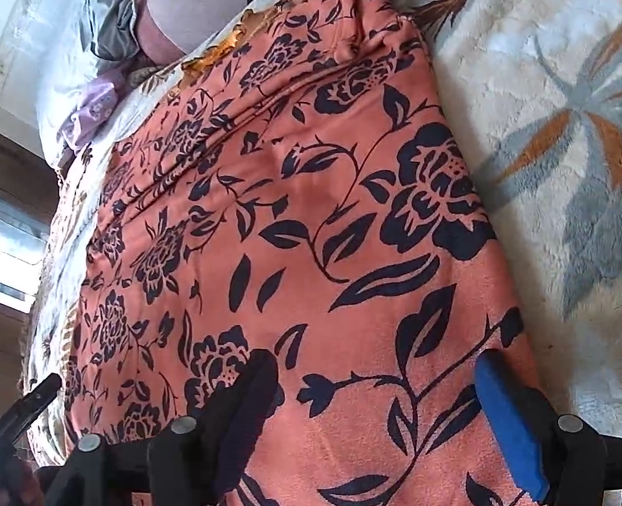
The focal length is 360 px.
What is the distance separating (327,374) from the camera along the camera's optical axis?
0.15 meters

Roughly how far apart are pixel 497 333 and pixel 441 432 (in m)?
0.04

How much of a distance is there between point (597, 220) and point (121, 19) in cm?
90.4

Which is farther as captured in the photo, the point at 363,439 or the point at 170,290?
the point at 170,290

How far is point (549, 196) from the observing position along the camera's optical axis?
0.12 meters

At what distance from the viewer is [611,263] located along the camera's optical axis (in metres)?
0.09

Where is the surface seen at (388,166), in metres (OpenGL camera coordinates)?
(0.038, 0.043, -0.169)

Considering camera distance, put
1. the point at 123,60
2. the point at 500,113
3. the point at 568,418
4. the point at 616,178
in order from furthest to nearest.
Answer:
the point at 123,60 → the point at 500,113 → the point at 616,178 → the point at 568,418

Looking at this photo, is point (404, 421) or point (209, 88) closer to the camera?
point (404, 421)

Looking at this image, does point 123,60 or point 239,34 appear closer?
point 239,34

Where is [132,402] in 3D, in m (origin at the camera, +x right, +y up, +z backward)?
(-0.149, -0.116, -0.241)

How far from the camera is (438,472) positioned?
0.11m

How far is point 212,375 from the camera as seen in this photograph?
195mm

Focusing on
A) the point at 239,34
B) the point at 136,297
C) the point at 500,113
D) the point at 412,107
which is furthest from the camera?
the point at 239,34

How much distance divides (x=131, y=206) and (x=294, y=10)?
0.916ft

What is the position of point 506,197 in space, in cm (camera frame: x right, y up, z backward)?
(8.2, 2.4, -13.2)

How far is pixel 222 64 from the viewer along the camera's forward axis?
354 mm

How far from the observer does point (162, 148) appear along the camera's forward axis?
1.254 feet

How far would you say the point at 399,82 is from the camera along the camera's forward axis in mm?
181

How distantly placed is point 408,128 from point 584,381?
142mm

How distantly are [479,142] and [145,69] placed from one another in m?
0.79

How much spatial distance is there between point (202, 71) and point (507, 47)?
0.40 metres

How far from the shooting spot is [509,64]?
155mm
